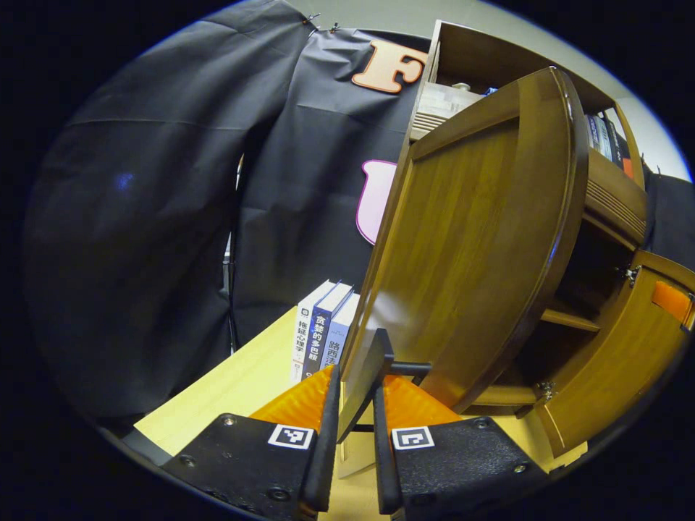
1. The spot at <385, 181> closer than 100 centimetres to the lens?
yes
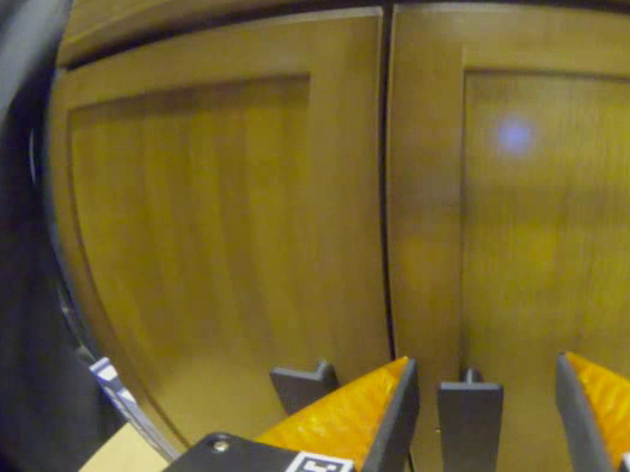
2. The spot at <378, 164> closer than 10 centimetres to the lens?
no
